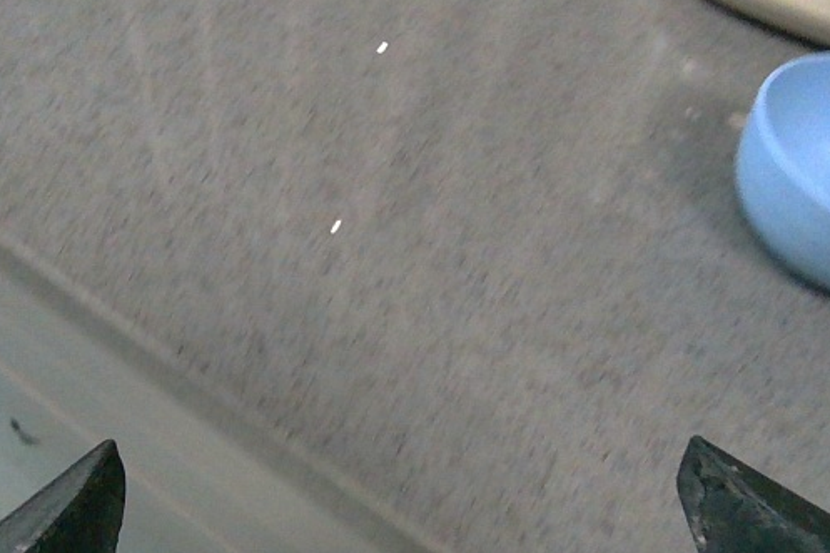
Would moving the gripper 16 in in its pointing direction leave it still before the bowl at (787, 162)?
no
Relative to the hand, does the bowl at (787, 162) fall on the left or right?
My answer: right.
